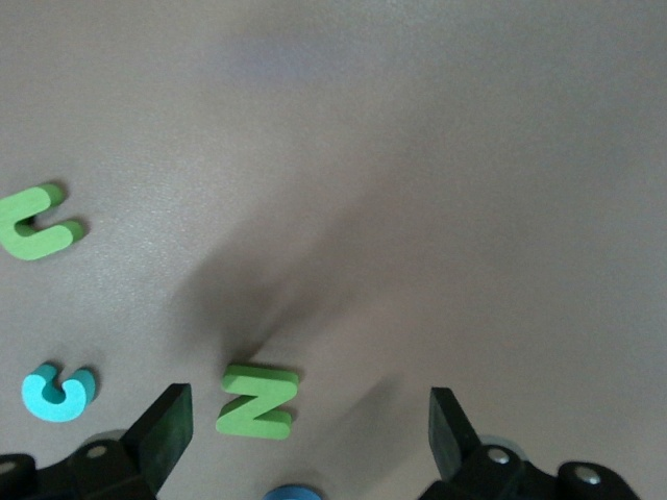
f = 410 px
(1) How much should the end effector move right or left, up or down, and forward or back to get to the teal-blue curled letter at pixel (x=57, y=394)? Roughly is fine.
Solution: 11 centimetres to the left, 0 centimetres up and 0 centimetres forward in the hand's frame.
